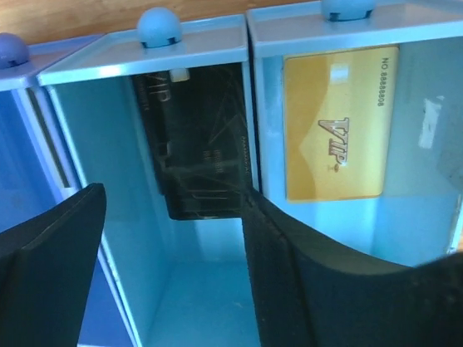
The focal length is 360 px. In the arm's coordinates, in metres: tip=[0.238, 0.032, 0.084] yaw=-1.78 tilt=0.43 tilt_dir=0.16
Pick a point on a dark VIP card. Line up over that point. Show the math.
Dark VIP card: at (193, 110)
Going straight down, the gripper lands at: (188, 140)
Error right in the image ≈ 0.002 m
Error up in the image ≈ 0.018 m
Image right, in the arm's axes = (cos(yaw), sin(yaw)) = (cos(-1.78), sin(-1.78)) = (-0.208, -0.978)
Image up, in the arm's axes = (-sin(yaw), cos(yaw)) = (0.978, -0.208)
Move = error right × image right + error up × image up = 0.002 × (-0.208, -0.978) + 0.018 × (0.978, -0.208) = (0.017, -0.006) m
Goal = tip + move = (0.238, 0.032) + (0.017, -0.006) = (0.255, 0.026) m
Length of the move = √(0.017² + (-0.006)²) = 0.018 m
Already lined up (within 0.02 m)? 0.018 < 0.02, so yes
